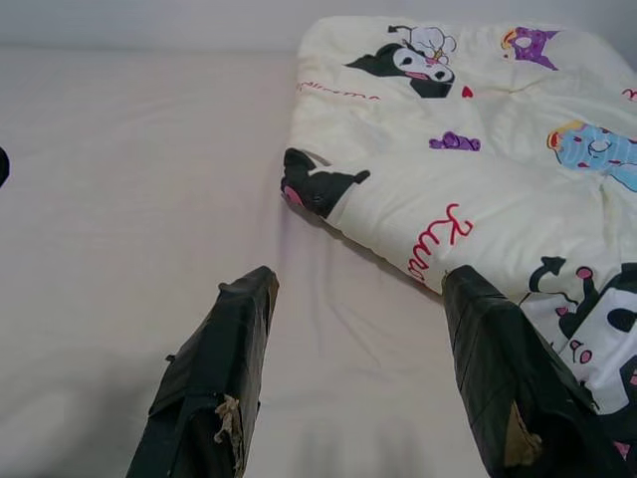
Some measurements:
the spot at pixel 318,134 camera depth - 572 mm
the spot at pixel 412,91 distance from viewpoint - 673 mm
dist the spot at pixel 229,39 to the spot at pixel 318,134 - 498 mm
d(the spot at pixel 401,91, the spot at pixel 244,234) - 364 mm
